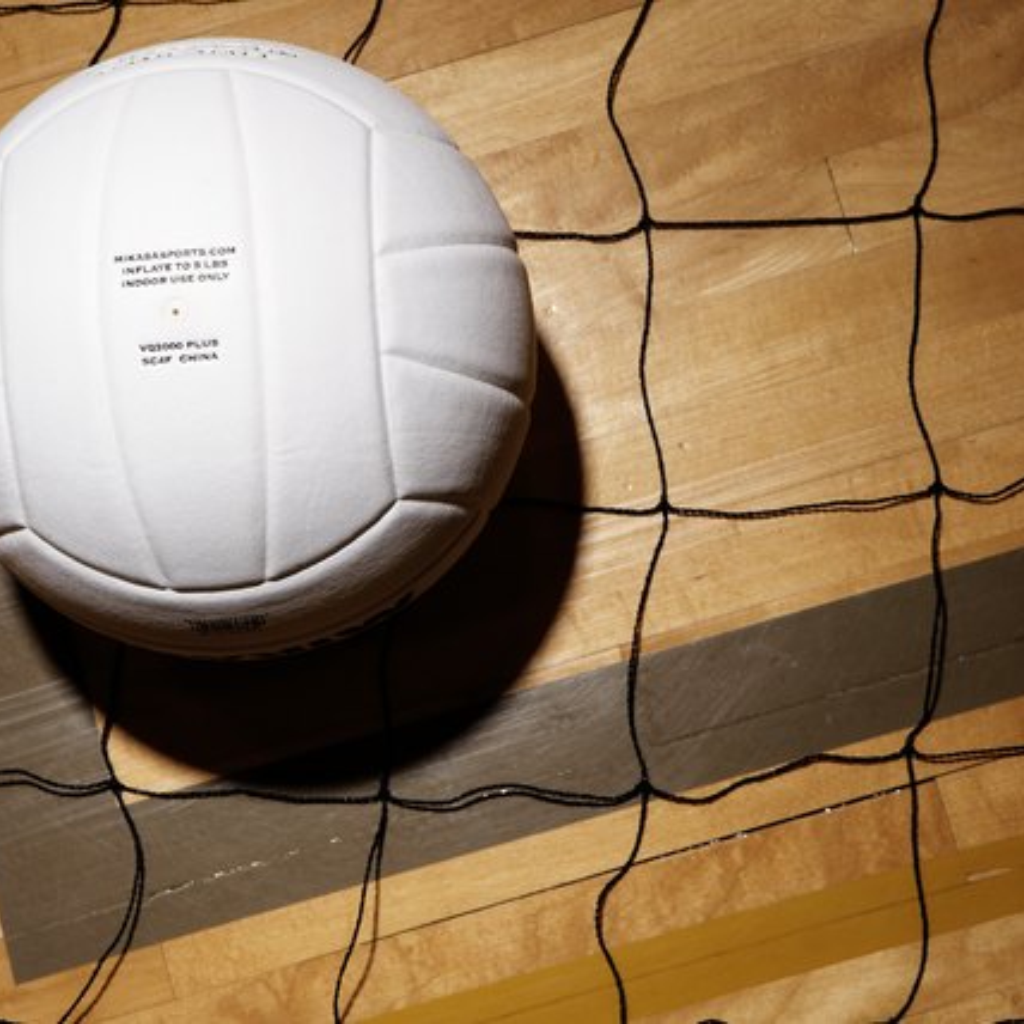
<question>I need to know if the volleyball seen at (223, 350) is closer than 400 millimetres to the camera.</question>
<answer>No</answer>
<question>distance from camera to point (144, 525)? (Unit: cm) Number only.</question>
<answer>57</answer>
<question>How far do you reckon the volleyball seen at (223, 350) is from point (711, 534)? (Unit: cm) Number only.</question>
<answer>27</answer>
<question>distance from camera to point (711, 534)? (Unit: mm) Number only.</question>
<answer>753</answer>
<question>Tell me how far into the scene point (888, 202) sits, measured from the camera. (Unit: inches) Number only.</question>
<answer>30</answer>
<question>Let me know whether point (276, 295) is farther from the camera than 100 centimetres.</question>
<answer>No</answer>
